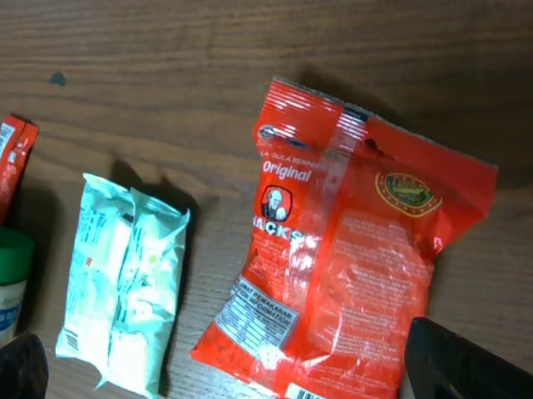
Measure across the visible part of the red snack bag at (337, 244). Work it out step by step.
True size ≈ 14.1 cm
Edges: (273, 393), (390, 124)
Size in pixels = √((390 − 273)² + (393 − 124)²) = 293 px
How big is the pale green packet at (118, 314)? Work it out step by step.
True size ≈ 11.8 cm
Edges: (107, 381), (139, 192)
Size in pixels = √((139 − 107)² + (381 − 192)²) = 192 px
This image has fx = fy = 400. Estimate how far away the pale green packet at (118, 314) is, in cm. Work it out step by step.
Depth = focal length × true size / size in pixels = 400 × 11.8 / 192 = 24.6 cm
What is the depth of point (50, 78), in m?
0.291
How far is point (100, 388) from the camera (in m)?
0.268
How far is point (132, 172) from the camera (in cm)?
26.1
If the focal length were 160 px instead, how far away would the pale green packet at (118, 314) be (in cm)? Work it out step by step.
Depth = focal length × true size / size in pixels = 160 × 11.8 / 192 = 9.8 cm
